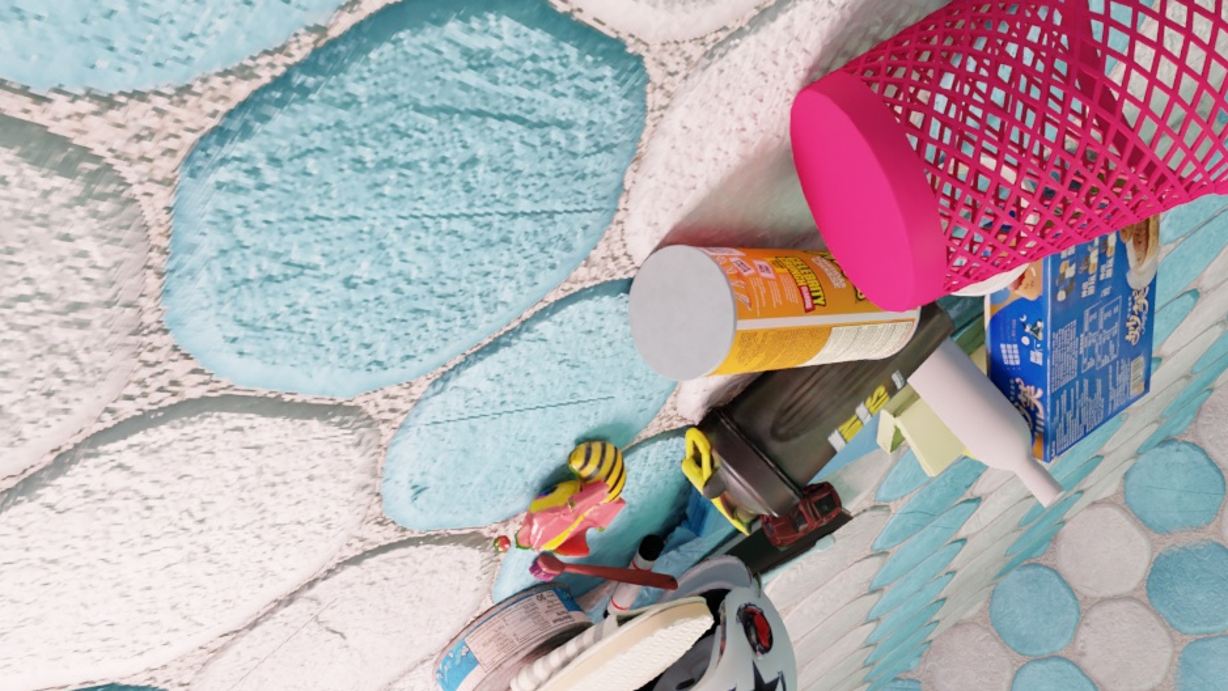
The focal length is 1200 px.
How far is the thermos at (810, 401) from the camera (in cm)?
89.2
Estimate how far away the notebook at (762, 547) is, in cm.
127.0
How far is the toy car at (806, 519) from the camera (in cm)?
112.6
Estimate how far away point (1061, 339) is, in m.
0.986
